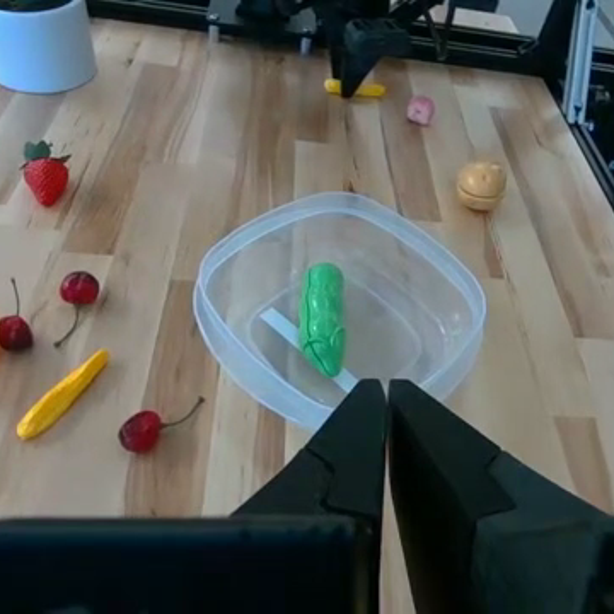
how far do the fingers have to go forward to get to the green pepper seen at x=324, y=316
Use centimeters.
approximately 25.0 cm
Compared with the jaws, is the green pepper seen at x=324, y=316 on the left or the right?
left
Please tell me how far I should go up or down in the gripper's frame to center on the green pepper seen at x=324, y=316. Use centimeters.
down: 7.3 cm
